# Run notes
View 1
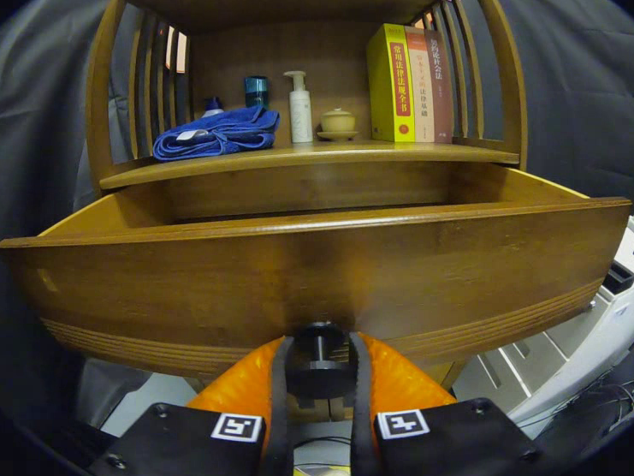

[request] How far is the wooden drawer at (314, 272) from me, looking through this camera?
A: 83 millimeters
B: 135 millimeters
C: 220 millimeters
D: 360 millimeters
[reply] B: 135 millimeters
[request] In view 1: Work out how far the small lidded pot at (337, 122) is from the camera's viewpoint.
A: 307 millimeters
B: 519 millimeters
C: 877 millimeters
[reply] B: 519 millimeters
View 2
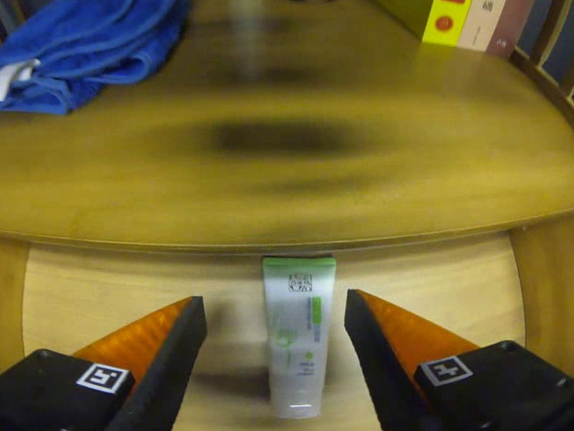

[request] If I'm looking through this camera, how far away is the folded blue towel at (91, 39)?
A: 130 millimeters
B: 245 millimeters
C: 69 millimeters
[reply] A: 130 millimeters
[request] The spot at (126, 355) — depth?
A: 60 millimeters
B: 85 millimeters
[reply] B: 85 millimeters
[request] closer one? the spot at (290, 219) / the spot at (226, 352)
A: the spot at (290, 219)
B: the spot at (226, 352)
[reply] A: the spot at (290, 219)
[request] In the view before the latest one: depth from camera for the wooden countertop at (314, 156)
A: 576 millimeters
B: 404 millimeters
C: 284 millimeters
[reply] C: 284 millimeters
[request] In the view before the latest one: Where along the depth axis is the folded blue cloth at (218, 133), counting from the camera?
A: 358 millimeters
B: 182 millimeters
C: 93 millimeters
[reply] A: 358 millimeters
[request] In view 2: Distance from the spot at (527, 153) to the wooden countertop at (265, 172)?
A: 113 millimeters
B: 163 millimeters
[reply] B: 163 millimeters
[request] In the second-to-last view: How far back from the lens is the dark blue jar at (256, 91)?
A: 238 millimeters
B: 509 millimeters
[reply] B: 509 millimeters
